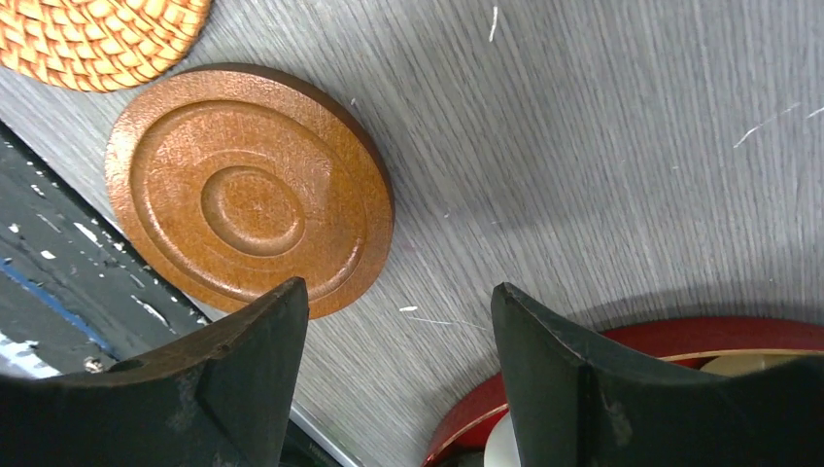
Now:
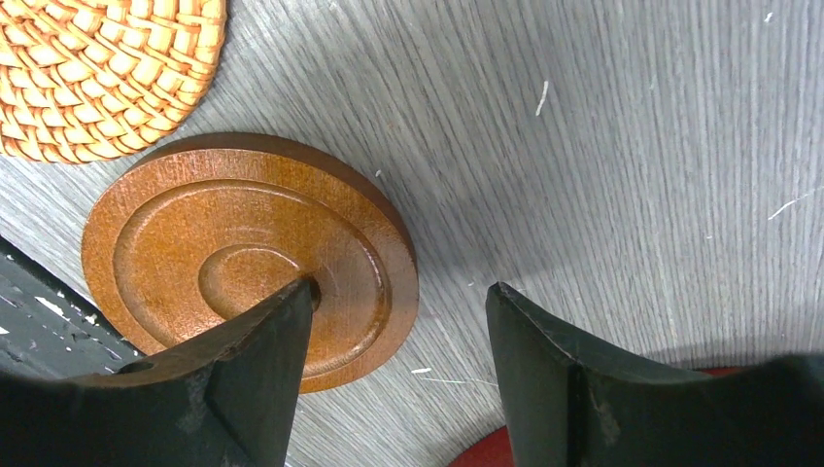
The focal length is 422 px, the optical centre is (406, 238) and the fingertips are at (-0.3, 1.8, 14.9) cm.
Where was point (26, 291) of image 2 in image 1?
[68, 217]
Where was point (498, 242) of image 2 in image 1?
[468, 171]
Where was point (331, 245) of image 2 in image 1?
[313, 168]
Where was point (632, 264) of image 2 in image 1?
[600, 196]
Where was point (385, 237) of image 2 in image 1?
[362, 167]
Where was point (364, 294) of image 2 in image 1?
[345, 219]
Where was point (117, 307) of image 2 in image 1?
[134, 226]
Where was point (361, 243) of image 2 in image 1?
[341, 171]
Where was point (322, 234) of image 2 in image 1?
[304, 157]
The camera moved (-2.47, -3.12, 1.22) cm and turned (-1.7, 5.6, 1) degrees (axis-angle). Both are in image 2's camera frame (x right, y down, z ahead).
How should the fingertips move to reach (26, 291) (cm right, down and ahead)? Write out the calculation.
Same point in image 1: (68, 217)
Lens distortion: small
With the camera's turn undone = (68, 217) rotated by (1.7, -5.6, -1) degrees = (-7, 209)
Parallax in y = 209 − 291 = -82 px
Pixels from centre = 209 − 238 = -29 px
Depth = (focal length × move down − pixels from centre × move ahead) ÷ parallax = (422 × (-3.12) − (-29) × 1.22) ÷ (-82) = (-1316.64 − (-35.38)) ÷ (-82) = -1281.26 ÷ (-82) = 15.6 cm
Right of the camera ≈ -14.3 cm
Down from the camera ≈ 2.0 cm
From the fingertips = (right, down, depth) − fingertips = (-14.3, 2.0, 15.6) − (-0.3, 1.8, 14.9) = (-14.0, 0.2, 0.7) cm
Would closing now pinch that exact spot? no
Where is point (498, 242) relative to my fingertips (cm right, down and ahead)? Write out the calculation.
Same point in image 1: (468, 171)
Lens distortion: small
With the camera's turn undone = (468, 171) rotated by (1.7, -5.6, -1) degrees = (425, 158)
Parallax in y = 158 − 242 = -84 px
Pixels from centre = 158 − 238 = -80 px
Depth = (focal length × move down − pixels from centre × move ahead) ÷ parallax = (422 × (-3.12) − (-80) × 1.22) ÷ (-84) = (-1316.64 − (-97.6)) ÷ (-84) = -1219.04 ÷ (-84) = 14.5 cm
Right of the camera = (x − centre x) × depth ÷ focal length = (498 − 406) × 14.5 ÷ 422 = 3.2 cm
Down from the camera = (y − centre y) × depth ÷ focal length = (242 − 238) × 14.5 ÷ 422 = 0.1 cm
From the fingertips = (right, down, depth) − fingertips = (3.2, 0.1, 14.5) − (-0.3, 1.8, 14.9) = (3.5, -1.7, -0.4) cm
Would closing now pinch that exact spot? maybe
